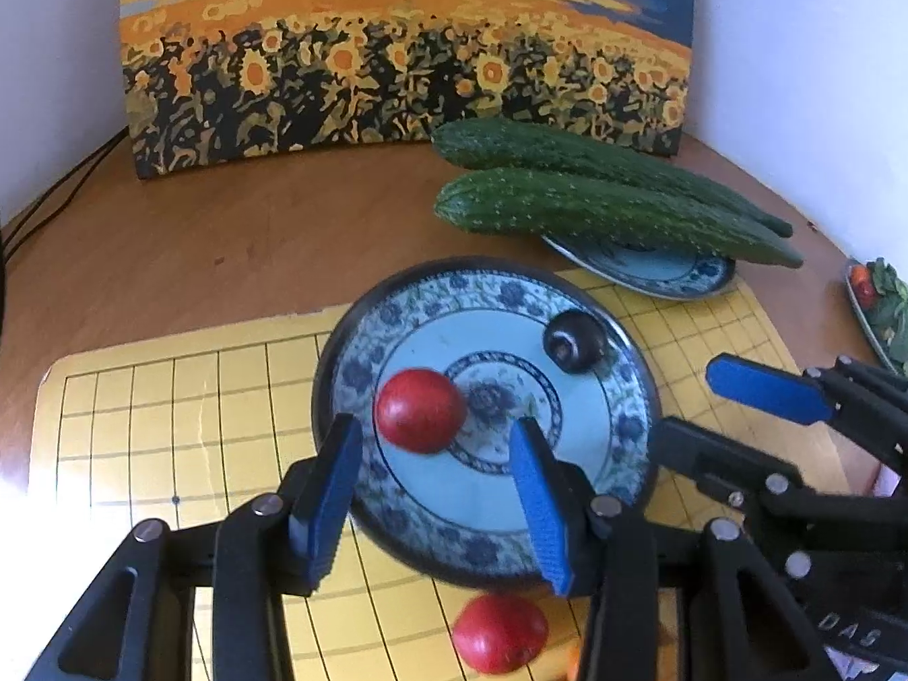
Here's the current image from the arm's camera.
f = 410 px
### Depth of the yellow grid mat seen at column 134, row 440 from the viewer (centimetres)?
Looks like 14.0 centimetres.

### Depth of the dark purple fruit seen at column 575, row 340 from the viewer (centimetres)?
Looks like 16.6 centimetres.

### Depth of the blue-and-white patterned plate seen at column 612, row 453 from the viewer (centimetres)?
Looks like 15.9 centimetres.

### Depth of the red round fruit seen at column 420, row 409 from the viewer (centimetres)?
Looks like 13.6 centimetres.

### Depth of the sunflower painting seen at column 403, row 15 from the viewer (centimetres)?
Looks like 23.1 centimetres.

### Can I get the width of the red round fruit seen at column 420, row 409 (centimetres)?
Around 3.2 centimetres, I'd say.

